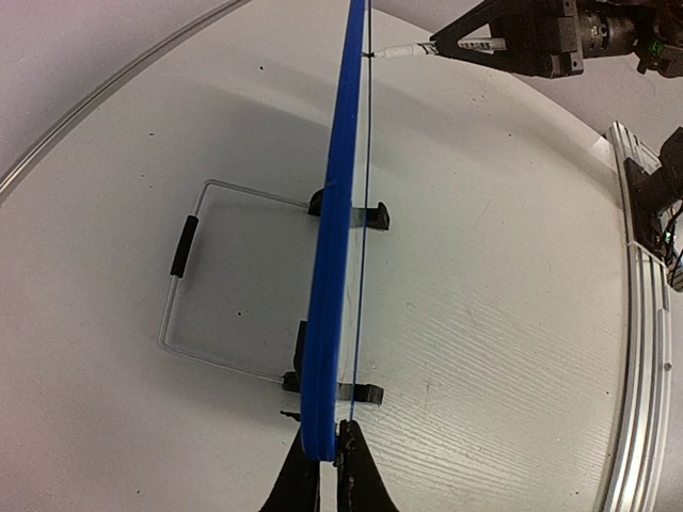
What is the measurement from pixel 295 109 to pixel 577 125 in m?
0.504

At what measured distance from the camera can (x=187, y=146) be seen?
35.6 centimetres

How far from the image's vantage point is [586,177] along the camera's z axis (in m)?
0.454

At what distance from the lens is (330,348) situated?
0.061 metres

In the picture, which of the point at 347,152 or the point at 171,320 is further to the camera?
the point at 171,320

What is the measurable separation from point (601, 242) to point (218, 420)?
49.3cm

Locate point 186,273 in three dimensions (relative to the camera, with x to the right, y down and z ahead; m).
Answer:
(-0.126, 0.021, 0.295)

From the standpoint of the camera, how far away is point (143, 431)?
0.228 m

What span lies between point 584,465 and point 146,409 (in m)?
0.407

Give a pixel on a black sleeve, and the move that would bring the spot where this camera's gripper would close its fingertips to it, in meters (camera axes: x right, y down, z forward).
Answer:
(184,245), offset (-0.129, -0.055, 0.205)

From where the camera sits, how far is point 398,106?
1.427 ft

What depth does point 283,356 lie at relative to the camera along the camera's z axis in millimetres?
278

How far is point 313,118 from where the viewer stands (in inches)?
15.84

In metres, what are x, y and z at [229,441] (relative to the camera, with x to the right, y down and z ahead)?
(-0.077, 0.143, 0.239)

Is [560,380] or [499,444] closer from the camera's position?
[499,444]

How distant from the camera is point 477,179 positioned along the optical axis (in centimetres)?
39.9

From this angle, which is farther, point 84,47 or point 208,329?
point 84,47

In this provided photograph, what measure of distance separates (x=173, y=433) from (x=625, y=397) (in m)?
0.460
